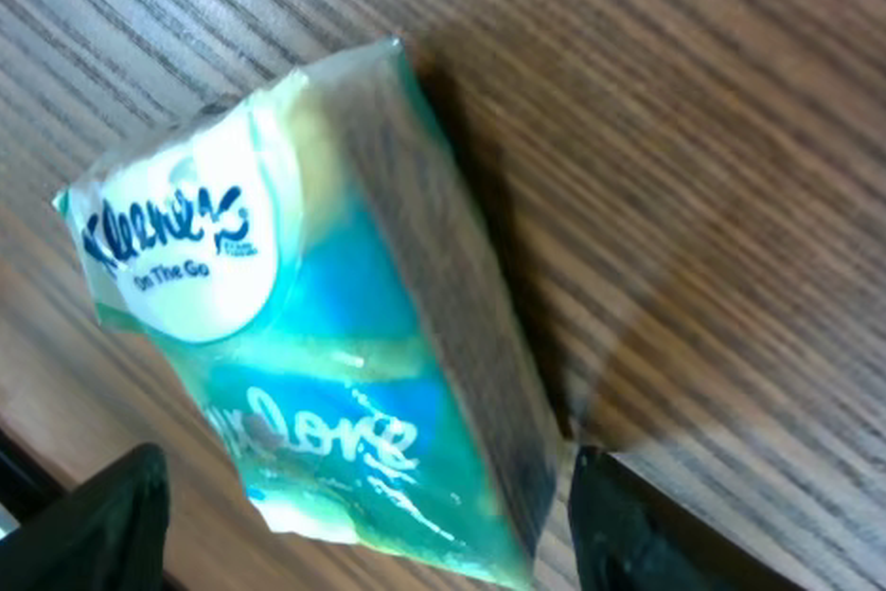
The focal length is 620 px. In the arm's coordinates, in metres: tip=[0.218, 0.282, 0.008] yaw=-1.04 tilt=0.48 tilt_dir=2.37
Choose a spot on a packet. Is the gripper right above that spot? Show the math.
Packet: pixel (275, 228)
Where the gripper would land: (367, 474)
Offset right in the picture ≈ -0.004 m
Offset up in the picture ≈ 0.048 m
Picture right, in the arm's axes = (cos(yaw), sin(yaw)) = (cos(-1.04), sin(-1.04)) = (0.506, -0.862)
Picture up, in the arm's axes = (-sin(yaw), cos(yaw)) = (0.862, 0.506)
Move = offset right × picture right + offset up × picture up = -0.004 × (0.506, -0.862) + 0.048 × (0.862, 0.506) = (0.039, 0.028) m
Target = tip + move = (0.218, 0.282) + (0.039, 0.028) = (0.257, 0.310) m
Length of the move = √(0.039² + 0.028²) = 0.048 m
Lined up (within 0.02 m)? 0.048 ≥ 0.02, so no
